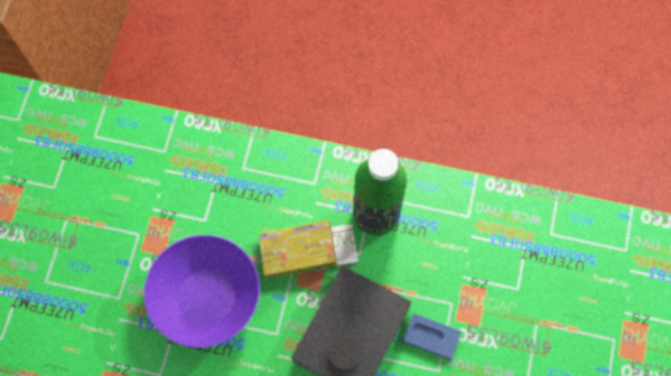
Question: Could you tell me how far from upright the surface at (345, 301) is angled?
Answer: 90 degrees

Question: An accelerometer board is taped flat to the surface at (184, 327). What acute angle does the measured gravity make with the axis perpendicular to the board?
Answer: 47 degrees

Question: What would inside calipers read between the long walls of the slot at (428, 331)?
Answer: 1.2 centimetres

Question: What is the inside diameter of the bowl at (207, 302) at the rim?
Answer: 12.9 centimetres

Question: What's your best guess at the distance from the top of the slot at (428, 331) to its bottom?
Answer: 0.5 centimetres

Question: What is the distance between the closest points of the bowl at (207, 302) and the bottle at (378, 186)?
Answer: 13.5 centimetres

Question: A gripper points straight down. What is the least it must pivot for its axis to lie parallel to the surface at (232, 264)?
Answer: 42 degrees

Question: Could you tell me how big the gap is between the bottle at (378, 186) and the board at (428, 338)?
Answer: 10.4 centimetres

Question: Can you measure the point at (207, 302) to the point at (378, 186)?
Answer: 25.8 centimetres

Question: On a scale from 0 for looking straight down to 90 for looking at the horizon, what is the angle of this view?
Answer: 20 degrees

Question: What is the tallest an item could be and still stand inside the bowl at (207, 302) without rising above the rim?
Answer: 3.8 centimetres

